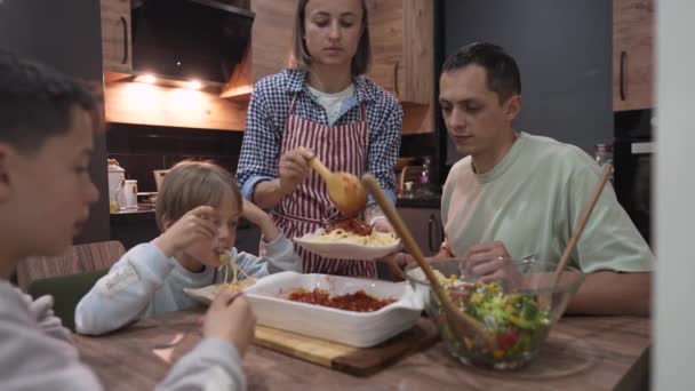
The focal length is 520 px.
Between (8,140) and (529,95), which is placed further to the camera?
(529,95)

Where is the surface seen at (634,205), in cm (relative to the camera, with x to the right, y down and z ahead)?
(151, 5, 271)

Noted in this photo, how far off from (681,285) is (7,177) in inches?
27.0

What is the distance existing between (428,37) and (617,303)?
3033mm

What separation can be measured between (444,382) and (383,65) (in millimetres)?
3222

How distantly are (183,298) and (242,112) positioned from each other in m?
2.31

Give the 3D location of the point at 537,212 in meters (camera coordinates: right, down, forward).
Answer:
(0.52, 0.05, 1.40)

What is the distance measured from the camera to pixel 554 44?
3.34m

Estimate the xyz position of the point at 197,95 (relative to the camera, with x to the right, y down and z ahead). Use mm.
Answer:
(-986, -656, 3387)

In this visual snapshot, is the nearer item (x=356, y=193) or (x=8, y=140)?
(x=8, y=140)

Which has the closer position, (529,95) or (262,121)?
(262,121)

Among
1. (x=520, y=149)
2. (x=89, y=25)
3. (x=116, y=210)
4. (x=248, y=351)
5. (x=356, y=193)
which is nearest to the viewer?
(x=248, y=351)

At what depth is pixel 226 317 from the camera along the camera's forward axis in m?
0.75

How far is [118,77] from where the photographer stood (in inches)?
111

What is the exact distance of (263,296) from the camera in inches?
39.5

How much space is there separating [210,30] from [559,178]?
7.72ft

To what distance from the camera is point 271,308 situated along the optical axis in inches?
39.2

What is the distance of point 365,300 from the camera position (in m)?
1.04

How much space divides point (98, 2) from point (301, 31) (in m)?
1.23

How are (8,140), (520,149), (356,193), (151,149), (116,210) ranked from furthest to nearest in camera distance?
(151,149)
(116,210)
(520,149)
(356,193)
(8,140)

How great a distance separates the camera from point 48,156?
633 millimetres

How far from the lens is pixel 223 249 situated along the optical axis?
1459 mm

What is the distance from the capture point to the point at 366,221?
5.15 ft
